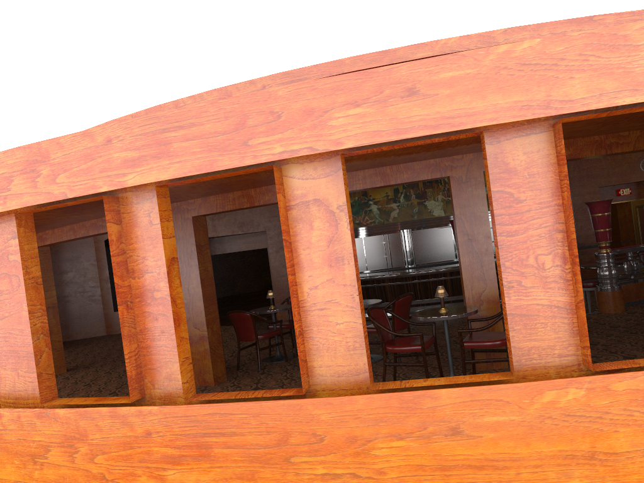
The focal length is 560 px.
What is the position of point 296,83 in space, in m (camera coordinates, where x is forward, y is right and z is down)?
(3.33, -0.15, -0.99)

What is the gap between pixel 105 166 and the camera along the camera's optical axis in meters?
3.74

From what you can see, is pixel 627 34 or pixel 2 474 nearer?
pixel 627 34

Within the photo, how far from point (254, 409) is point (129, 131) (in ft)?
6.46

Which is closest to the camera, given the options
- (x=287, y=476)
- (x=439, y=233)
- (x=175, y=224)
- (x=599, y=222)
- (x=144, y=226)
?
(x=287, y=476)

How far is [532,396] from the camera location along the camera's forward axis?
315cm

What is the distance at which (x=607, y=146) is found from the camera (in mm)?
5663

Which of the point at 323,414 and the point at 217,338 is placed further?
the point at 217,338

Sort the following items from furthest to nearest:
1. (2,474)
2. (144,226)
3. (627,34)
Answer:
(2,474) → (144,226) → (627,34)

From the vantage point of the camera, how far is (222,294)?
27.2 m

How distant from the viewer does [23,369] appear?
443 centimetres

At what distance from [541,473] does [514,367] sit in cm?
60

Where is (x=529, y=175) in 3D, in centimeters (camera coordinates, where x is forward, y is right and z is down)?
(332, 123, -44)

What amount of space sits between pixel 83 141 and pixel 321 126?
168 centimetres

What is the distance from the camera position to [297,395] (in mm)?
3648

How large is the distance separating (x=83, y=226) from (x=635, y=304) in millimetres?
8132

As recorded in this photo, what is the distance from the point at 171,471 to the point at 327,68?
171 inches

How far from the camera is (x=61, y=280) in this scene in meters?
13.3

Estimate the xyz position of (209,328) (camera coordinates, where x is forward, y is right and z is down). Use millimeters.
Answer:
(6738, -1364, 959)

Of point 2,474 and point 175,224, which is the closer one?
point 2,474

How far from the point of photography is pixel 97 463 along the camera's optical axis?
3900 mm

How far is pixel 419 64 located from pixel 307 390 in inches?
83.6

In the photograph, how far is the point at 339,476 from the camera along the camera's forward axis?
3372 mm
